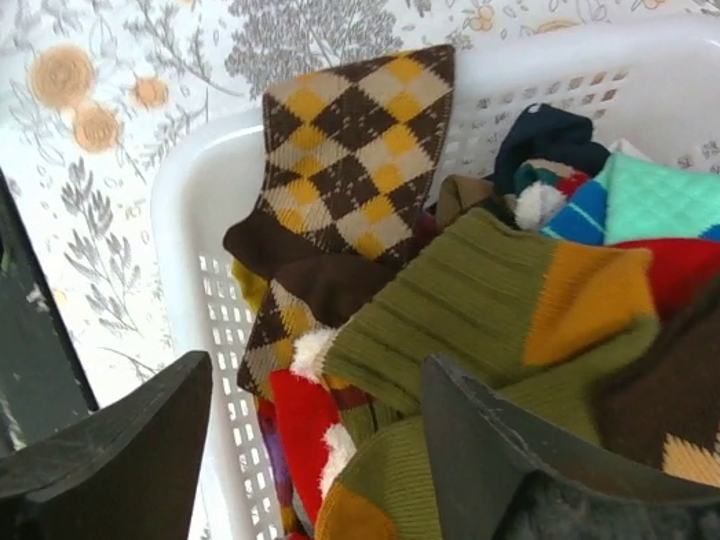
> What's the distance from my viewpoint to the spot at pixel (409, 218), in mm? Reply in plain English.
Along the camera's viewing axis, the spot at pixel (409, 218) is 242 mm out.
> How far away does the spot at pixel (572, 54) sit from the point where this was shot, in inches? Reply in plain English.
The distance from the camera to the spot at pixel (572, 54) is 10.1 in.
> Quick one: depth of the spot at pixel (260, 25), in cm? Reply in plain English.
Looking through the camera, the spot at pixel (260, 25) is about 36.5 cm away.
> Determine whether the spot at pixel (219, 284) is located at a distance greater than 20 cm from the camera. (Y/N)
Y
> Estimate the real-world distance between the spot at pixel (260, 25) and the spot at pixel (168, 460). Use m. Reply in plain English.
Measured point to point, the spot at pixel (260, 25) and the spot at pixel (168, 460) are 0.321 m apart.
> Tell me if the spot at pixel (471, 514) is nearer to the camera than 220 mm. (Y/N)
Y
